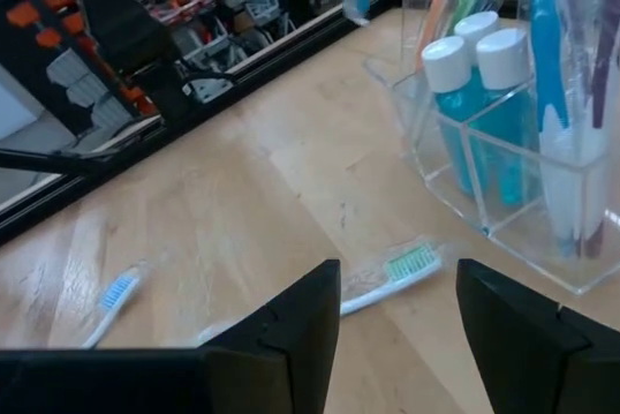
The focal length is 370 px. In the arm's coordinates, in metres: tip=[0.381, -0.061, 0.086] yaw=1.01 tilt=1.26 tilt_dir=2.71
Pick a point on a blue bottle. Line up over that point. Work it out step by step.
Blue bottle: pixel (446, 61)
Going straight down, the gripper lands at: (465, 396)
Error right in the image ≈ 0.037 m (measured in the arm's xy plane; from this camera angle, the point appears left of the landing spot)
Error up in the image ≈ 0.116 m
Image right, in the arm's axes = (cos(yaw), sin(yaw)) = (cos(1.01), sin(1.01)) = (0.532, 0.847)
Image up, in the arm's axes = (-sin(yaw), cos(yaw)) = (-0.847, 0.532)
Move = error right * image right + error up * image up = 0.037 * (0.532, 0.847) + 0.116 * (-0.847, 0.532) = (-0.079, 0.093) m
Goal = tip + move = (0.381, -0.061) + (-0.079, 0.093) = (0.302, 0.032) m
Distance to move = sqrt((-0.079)^2 + 0.093^2) = 0.122 m
Lined up before moving (within 0.02 m)? 0.122 >= 0.02, so no
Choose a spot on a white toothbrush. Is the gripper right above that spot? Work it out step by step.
White toothbrush: pixel (121, 290)
Going straight down, the gripper lands at: (465, 396)
Error right in the image ≈ -0.257 m
Error up in the image ≈ 0.122 m
Image right, in the arm's axes = (cos(yaw), sin(yaw)) = (cos(1.01), sin(1.01)) = (0.532, 0.847)
Image up, in the arm's axes = (-sin(yaw), cos(yaw)) = (-0.847, 0.532)
Move = error right * image right + error up * image up = -0.257 * (0.532, 0.847) + 0.122 * (-0.847, 0.532) = (-0.240, -0.153) m
Goal = tip + move = (0.381, -0.061) + (-0.240, -0.153) = (0.141, -0.214) m
Distance to move = sqrt((-0.240)^2 + (-0.153)^2) = 0.285 m
Lined up (within 0.02 m)? 0.285 >= 0.02, so no
